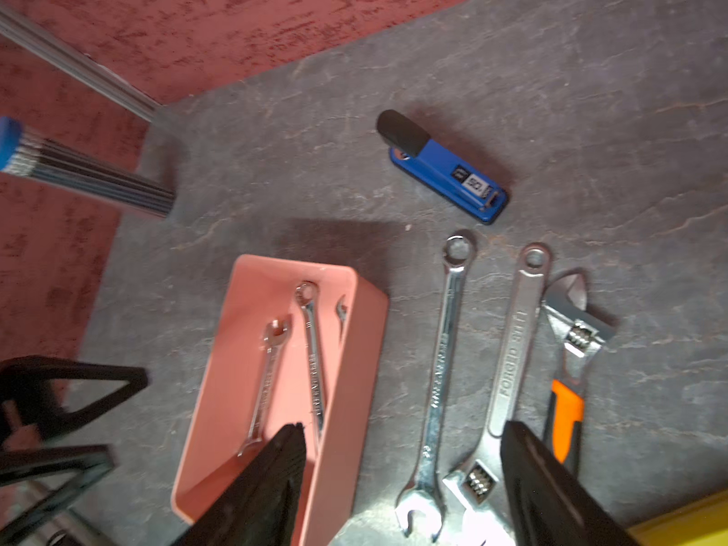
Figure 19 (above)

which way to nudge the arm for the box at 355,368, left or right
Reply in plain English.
Should be left.

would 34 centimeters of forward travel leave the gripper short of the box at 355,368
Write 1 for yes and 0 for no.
0

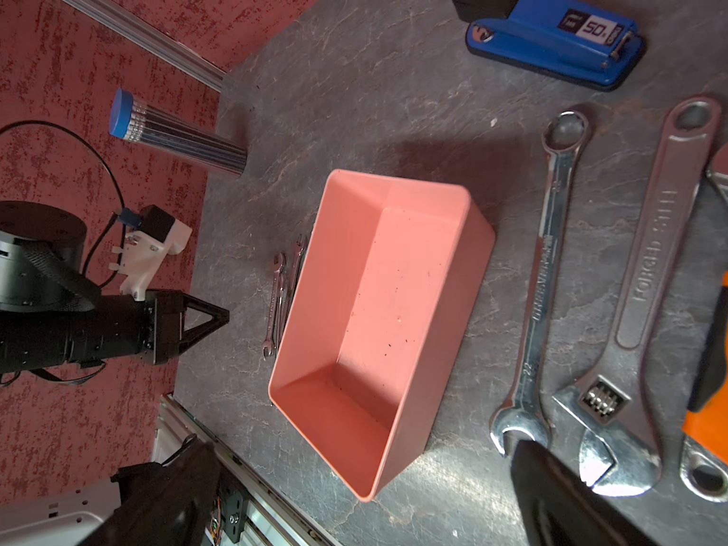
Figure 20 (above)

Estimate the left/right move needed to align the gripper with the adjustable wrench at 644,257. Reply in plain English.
Something like 19.2 centimeters right.

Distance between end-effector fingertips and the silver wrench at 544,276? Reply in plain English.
roughly 22.4 centimeters

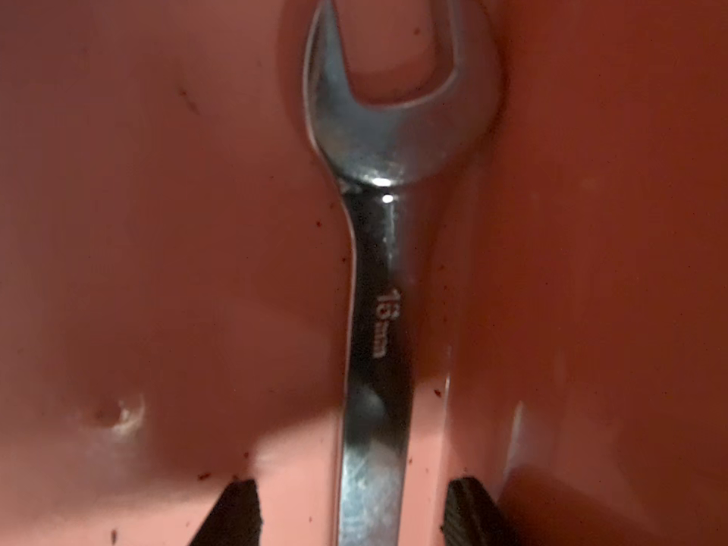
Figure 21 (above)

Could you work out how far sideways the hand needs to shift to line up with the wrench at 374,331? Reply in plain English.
0.4 centimeters right, approximately.

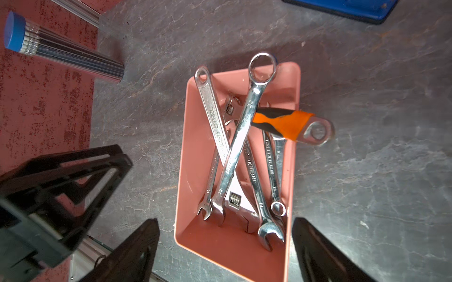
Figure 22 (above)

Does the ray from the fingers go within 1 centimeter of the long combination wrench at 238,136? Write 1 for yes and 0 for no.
0

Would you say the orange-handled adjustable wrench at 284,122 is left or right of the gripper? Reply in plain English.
Pretty sure it's right.

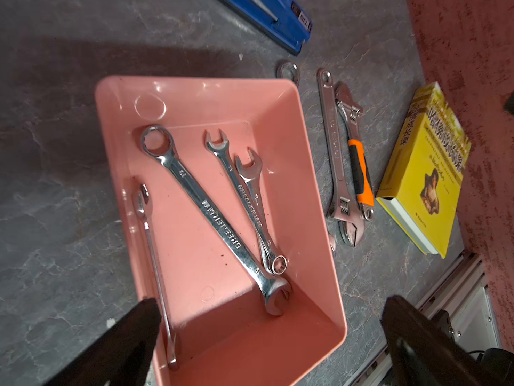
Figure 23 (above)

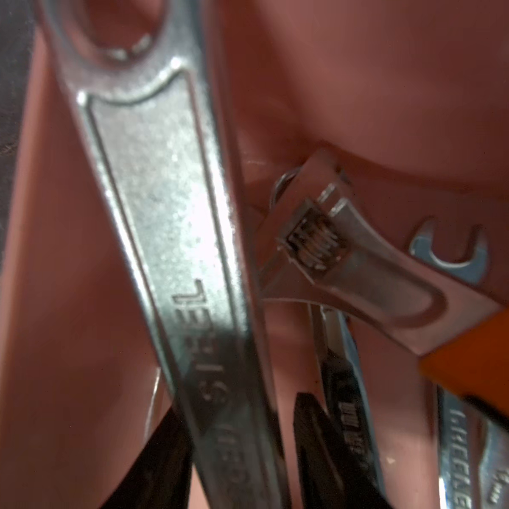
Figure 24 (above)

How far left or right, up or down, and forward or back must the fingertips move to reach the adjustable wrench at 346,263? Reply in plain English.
3.0 centimeters right, 4.8 centimeters up and 1.0 centimeters forward in the gripper frame.

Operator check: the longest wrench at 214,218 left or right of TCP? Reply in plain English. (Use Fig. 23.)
That's left.

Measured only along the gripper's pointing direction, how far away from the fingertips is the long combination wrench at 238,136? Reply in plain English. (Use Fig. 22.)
13.2 centimeters ahead.

